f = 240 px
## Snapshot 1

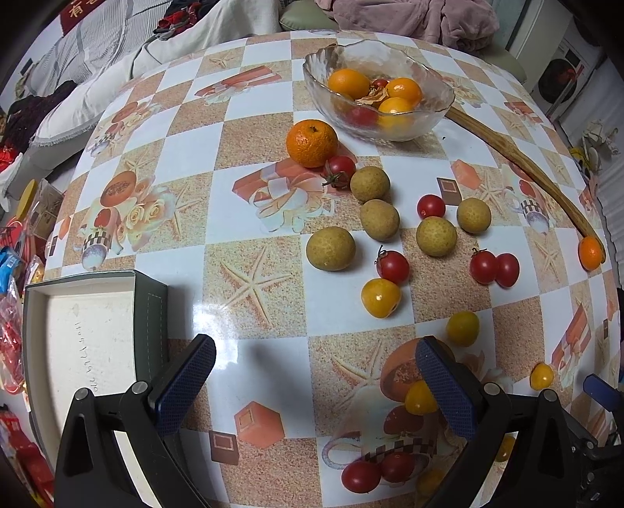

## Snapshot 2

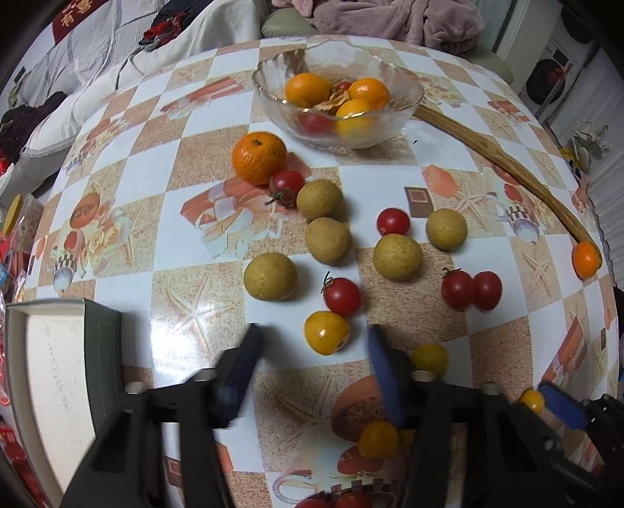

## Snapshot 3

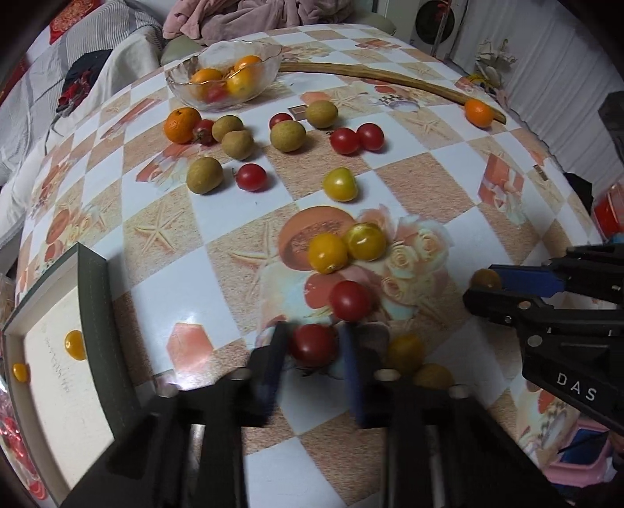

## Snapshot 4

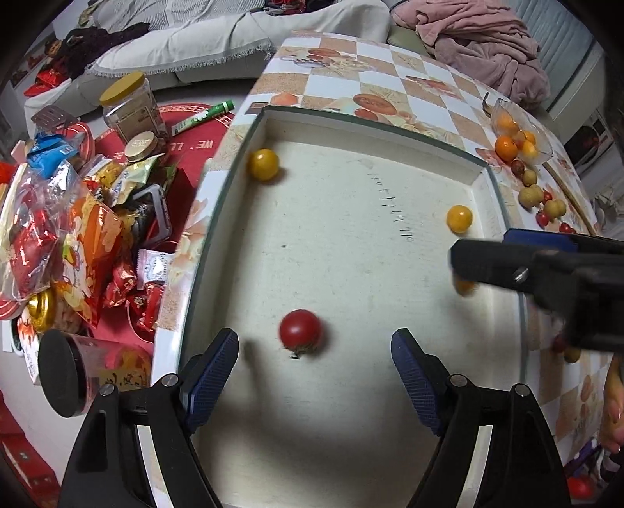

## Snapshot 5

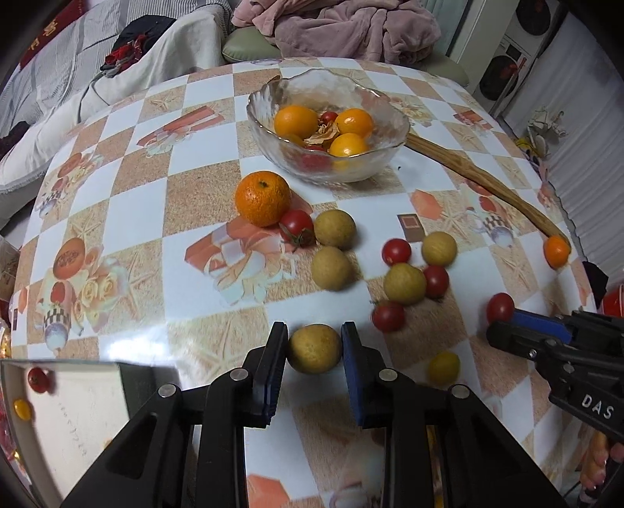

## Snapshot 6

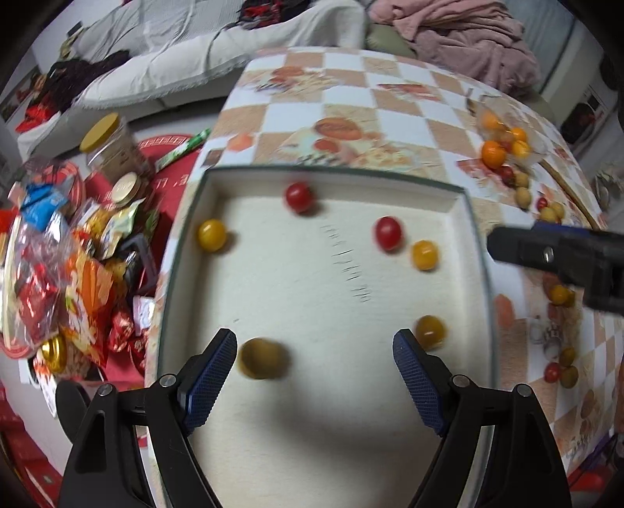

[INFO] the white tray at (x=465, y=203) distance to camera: 16.0 cm
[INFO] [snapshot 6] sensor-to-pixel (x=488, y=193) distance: 20.5 cm
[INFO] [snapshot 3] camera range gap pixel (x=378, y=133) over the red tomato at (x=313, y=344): 5.2 cm
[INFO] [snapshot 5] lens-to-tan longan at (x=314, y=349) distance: 10.5 cm
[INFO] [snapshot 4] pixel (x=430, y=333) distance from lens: 14.0 cm
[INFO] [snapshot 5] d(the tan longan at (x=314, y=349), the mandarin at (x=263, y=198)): 9.0 cm
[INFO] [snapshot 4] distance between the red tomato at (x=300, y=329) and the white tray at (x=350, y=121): 15.6 cm
